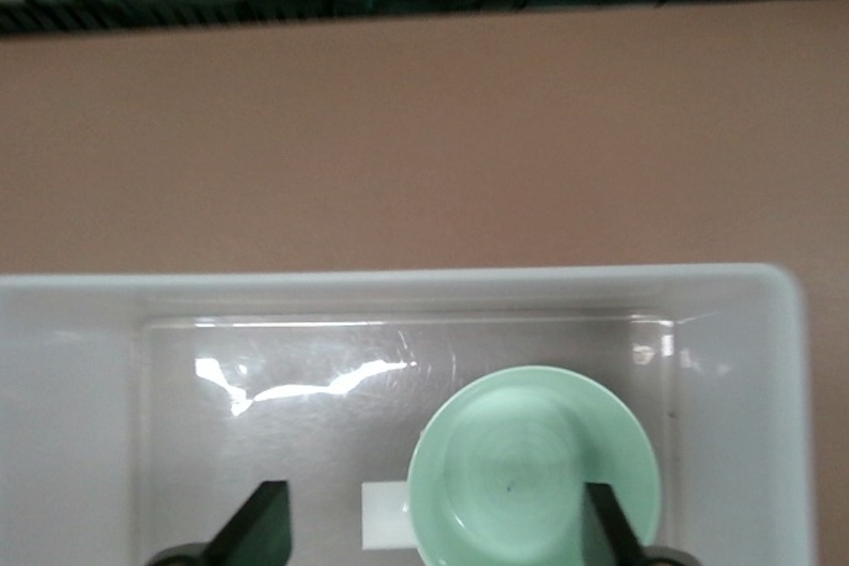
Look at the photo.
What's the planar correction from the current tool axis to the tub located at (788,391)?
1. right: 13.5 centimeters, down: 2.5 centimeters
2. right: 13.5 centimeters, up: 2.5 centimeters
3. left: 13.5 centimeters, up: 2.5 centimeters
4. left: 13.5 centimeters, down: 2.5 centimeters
2
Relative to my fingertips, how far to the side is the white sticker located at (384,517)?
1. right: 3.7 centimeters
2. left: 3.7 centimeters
2
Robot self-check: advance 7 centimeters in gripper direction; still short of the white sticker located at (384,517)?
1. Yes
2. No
1
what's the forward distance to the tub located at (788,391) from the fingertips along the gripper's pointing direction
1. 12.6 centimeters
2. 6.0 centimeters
2
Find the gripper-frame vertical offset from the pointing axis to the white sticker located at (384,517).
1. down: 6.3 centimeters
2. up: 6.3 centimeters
1
